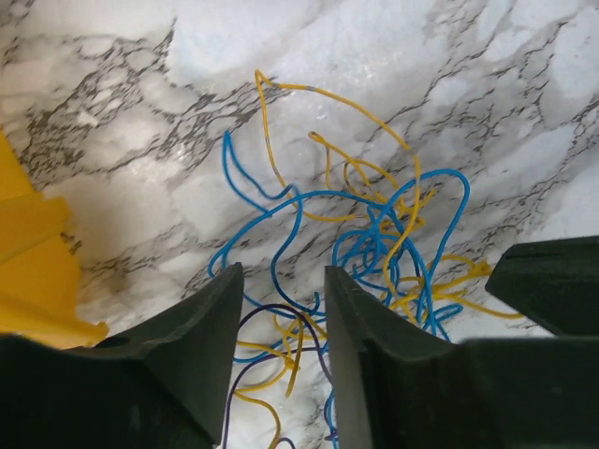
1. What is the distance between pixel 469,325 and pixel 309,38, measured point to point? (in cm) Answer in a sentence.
distance from pixel 469,325 to pixel 309,38 is roughly 18.4 centimetres
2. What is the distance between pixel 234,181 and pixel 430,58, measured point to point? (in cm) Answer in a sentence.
distance from pixel 234,181 to pixel 430,58 is roughly 11.5 centimetres
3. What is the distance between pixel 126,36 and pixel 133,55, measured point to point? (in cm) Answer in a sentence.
distance from pixel 126,36 to pixel 133,55 is roughly 0.8 centimetres
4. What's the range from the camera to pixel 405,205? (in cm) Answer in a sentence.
Along the camera's viewing axis, pixel 405,205 is 19.7 centimetres out.
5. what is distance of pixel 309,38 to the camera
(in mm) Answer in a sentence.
The distance from the camera to pixel 309,38 is 170 millimetres.
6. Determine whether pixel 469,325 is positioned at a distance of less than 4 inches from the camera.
Nope.
